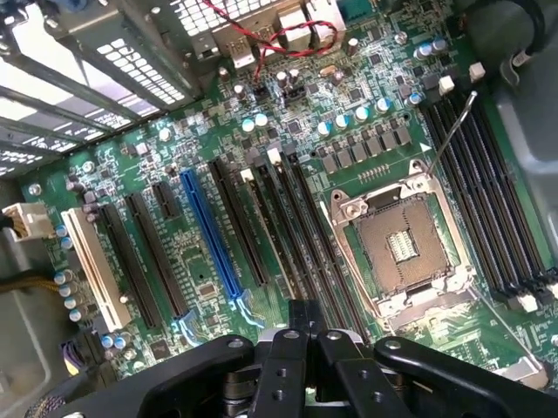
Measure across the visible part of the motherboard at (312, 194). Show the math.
True size ≈ 34.8 cm
Opposite edges: (23, 194), (528, 194)
Size in pixels = 528 - 23 = 505 px
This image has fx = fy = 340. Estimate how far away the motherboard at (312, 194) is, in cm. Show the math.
Distance = focal length * true size / size in pixels = 340 * 34.8 / 505 = 23.4 cm
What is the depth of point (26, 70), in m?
0.137
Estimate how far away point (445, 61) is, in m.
0.225
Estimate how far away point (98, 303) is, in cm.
24.2
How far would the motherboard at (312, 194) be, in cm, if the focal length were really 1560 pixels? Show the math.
Distance = focal length * true size / size in pixels = 1560 * 34.8 / 505 = 107.5 cm
